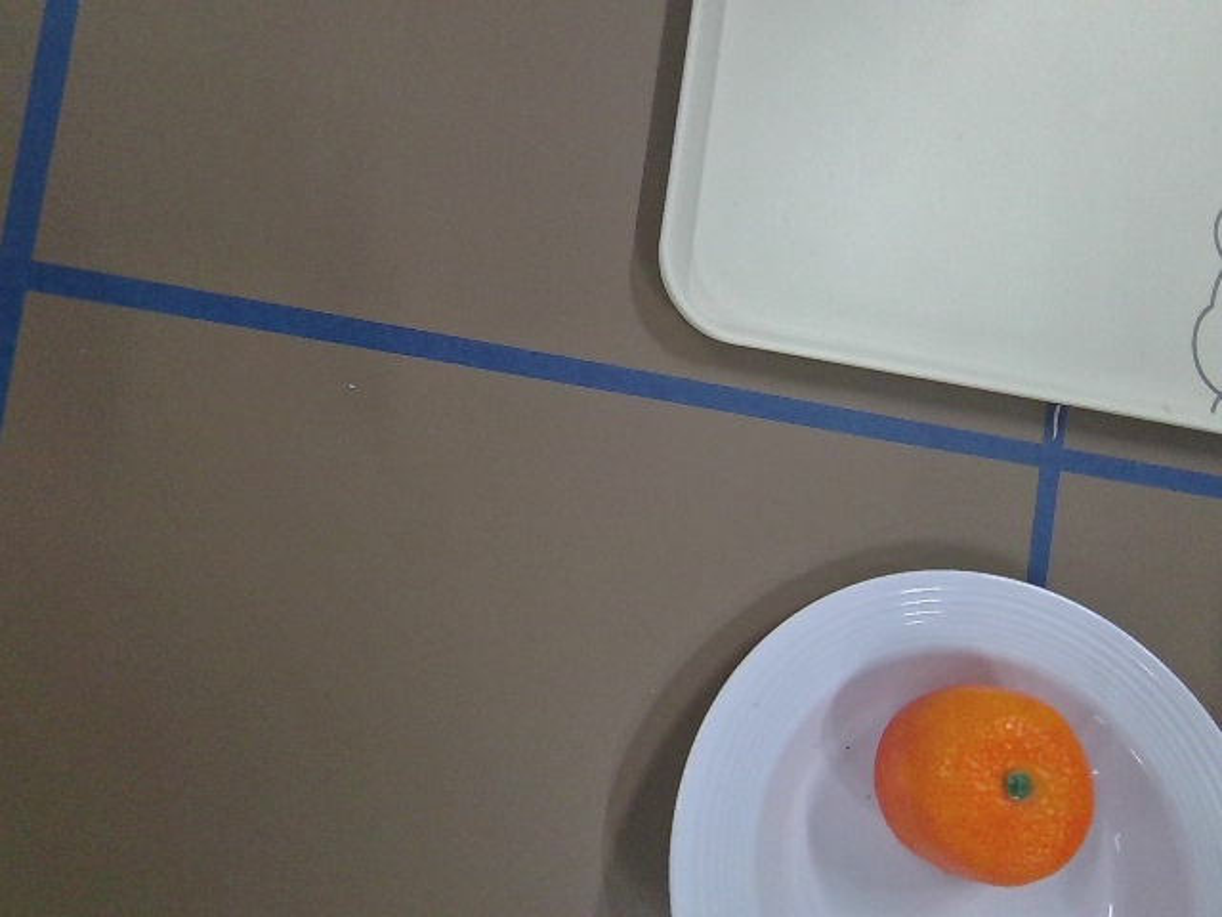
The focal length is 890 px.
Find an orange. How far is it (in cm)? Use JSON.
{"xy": [982, 772], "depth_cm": 31.2}
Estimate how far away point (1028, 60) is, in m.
0.367
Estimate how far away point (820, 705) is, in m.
0.333
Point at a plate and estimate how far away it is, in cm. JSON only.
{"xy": [778, 835], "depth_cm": 32.8}
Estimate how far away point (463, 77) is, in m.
0.322
